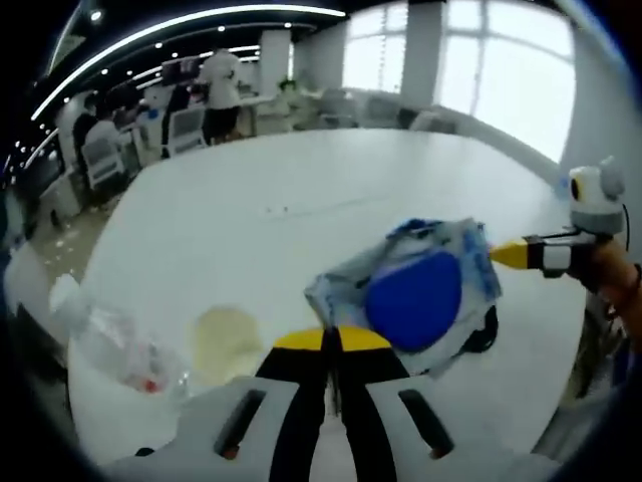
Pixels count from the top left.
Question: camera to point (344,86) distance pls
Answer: 357.7cm

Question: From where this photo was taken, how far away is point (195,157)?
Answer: 65.3cm

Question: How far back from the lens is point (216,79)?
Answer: 154.4cm

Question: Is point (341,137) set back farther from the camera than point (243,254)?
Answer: yes

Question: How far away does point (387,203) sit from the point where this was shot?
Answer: 43.5cm

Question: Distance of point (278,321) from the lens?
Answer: 22.8cm

